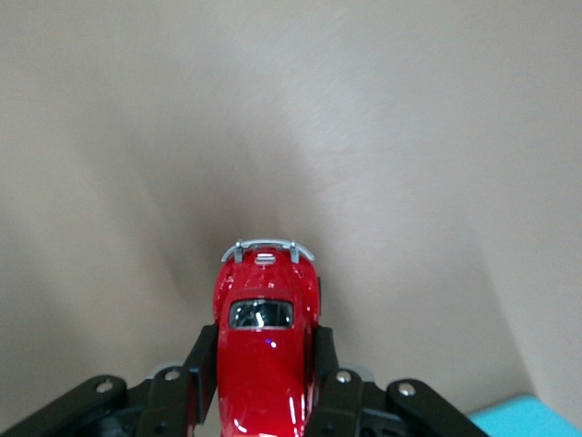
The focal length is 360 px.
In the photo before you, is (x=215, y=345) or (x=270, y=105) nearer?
(x=215, y=345)

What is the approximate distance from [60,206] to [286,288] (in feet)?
0.542

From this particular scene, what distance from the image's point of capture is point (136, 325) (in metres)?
0.229

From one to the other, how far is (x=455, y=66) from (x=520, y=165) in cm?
7.4

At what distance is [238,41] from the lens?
0.208 meters

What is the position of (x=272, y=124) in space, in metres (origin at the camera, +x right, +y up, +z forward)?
(-0.011, 0.056, 0.214)

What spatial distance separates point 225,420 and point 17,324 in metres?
0.183

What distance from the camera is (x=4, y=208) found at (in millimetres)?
218

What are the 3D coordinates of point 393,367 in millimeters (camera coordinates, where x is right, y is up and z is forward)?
(68, -99, 236)

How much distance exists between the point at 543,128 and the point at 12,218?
1.090ft

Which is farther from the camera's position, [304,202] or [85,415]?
[304,202]

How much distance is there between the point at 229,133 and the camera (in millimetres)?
214

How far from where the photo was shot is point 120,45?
0.207 metres

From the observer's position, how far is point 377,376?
0.775 feet

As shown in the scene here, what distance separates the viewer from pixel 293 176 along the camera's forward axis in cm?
21.8

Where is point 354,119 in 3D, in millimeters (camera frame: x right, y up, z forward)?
(38, 59, 214)

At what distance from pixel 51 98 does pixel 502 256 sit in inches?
11.58

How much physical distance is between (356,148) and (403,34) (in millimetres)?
71

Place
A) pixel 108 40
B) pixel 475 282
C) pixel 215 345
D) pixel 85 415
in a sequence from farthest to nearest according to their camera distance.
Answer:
pixel 475 282 > pixel 108 40 > pixel 215 345 > pixel 85 415

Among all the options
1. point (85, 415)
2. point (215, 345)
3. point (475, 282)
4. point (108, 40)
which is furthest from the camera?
point (475, 282)

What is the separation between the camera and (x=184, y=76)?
210mm

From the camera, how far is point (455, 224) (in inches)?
8.80

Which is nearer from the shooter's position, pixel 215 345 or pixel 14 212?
pixel 215 345
